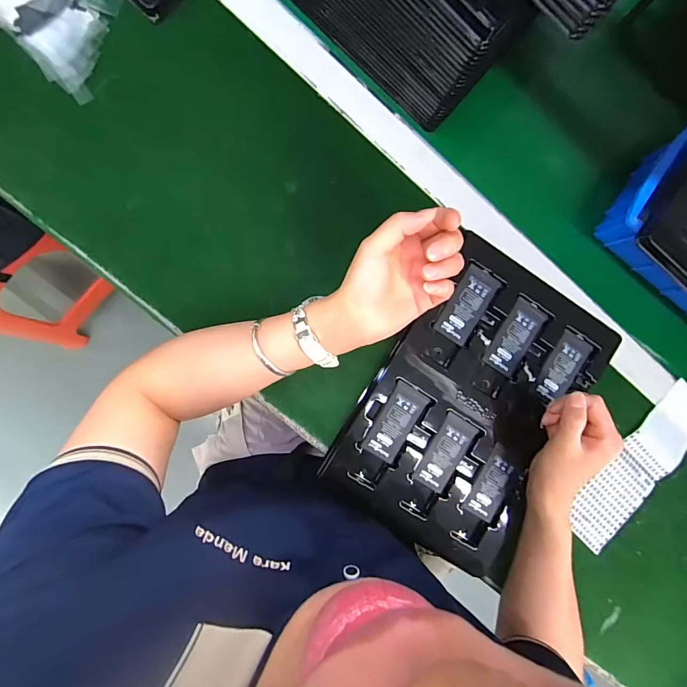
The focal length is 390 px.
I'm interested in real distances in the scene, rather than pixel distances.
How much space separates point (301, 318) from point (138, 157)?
258 millimetres

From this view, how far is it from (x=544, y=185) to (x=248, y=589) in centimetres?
65.4

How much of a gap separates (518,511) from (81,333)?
43.84 inches

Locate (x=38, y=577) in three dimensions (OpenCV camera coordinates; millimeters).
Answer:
(-159, 122, 202)

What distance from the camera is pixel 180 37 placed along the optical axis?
0.41 metres

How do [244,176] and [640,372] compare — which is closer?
[244,176]

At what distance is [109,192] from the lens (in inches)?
15.80

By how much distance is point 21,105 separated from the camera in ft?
1.24

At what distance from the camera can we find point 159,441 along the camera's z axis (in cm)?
35.7

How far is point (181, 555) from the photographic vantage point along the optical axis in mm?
255

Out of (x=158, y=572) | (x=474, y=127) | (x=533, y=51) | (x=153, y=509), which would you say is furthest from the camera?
(x=474, y=127)

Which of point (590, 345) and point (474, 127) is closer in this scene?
point (590, 345)

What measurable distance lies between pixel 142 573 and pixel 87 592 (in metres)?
0.03

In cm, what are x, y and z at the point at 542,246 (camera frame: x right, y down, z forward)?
(32.6, -15.8, 63.2)

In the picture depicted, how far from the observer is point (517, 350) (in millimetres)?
449

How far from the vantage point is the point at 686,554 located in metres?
0.47

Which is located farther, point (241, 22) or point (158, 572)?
point (241, 22)

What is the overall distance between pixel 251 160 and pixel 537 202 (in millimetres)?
453

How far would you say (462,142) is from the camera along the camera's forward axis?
2.021 ft

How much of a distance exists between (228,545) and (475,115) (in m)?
0.64

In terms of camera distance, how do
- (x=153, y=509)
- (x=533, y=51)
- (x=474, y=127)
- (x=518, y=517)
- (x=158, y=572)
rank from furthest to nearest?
(x=474, y=127) > (x=533, y=51) > (x=518, y=517) > (x=153, y=509) > (x=158, y=572)

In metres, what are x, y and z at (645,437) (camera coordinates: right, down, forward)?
(0.367, 0.114, 0.470)

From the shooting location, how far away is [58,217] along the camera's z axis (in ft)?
1.29
